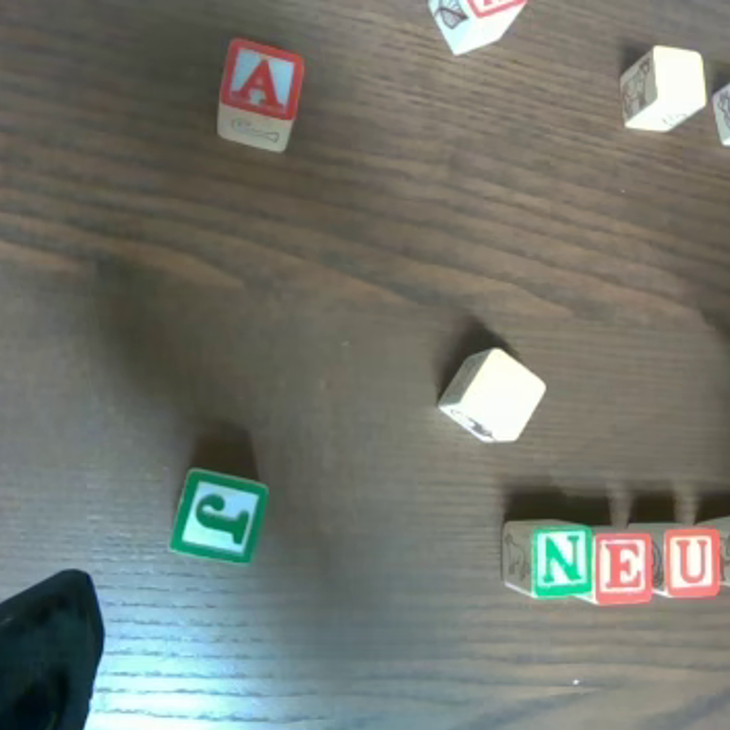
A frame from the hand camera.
Which vertical edge of the frame is the closest one to the green cube at (222, 505), left or right?
left

Would a block dropped immediately to the image-right of the green cube at (222, 505) crowd the space between the green cube at (222, 505) and the pale-sided cube at (493, 393)?
yes

